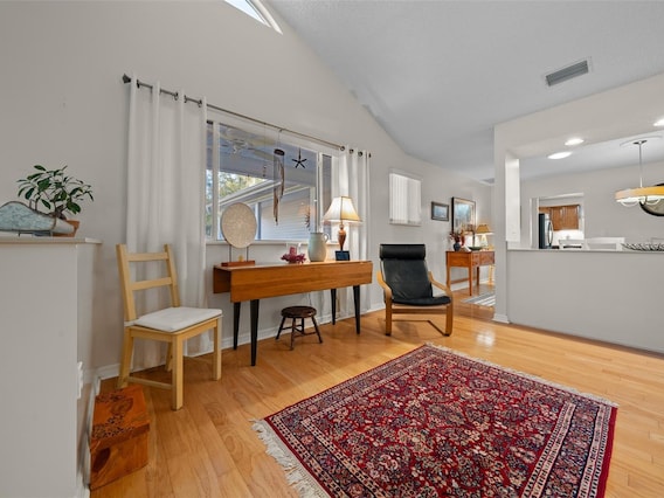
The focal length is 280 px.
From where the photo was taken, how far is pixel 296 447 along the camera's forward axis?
1.26 meters

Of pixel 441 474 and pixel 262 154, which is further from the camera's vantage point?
pixel 262 154

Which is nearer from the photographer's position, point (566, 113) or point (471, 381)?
point (471, 381)

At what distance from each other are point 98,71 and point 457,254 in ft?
16.9

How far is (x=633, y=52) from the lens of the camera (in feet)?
7.46

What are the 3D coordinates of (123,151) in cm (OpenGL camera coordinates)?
(-152, 71, -200)

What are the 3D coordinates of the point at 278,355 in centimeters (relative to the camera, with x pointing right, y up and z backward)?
(-45, -90, -232)

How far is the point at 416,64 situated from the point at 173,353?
10.9 feet

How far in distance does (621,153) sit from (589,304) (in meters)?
3.11

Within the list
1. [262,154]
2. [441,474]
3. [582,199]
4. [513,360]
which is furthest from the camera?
[582,199]

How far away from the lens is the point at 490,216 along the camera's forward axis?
6609mm

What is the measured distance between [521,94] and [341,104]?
1.93 metres

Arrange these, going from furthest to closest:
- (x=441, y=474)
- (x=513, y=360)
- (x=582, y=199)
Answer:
1. (x=582, y=199)
2. (x=513, y=360)
3. (x=441, y=474)

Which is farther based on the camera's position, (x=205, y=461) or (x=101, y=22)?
(x=101, y=22)

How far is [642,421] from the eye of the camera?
4.82 feet

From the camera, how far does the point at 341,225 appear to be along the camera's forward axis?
10.1ft

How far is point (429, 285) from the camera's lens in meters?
3.26

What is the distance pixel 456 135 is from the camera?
383 centimetres

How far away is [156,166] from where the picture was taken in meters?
2.05

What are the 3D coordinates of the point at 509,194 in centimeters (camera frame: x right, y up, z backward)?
(213, 66, -334)

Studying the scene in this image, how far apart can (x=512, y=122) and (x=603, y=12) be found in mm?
1274

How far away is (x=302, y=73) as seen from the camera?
3001 mm

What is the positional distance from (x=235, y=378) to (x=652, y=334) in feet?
11.6
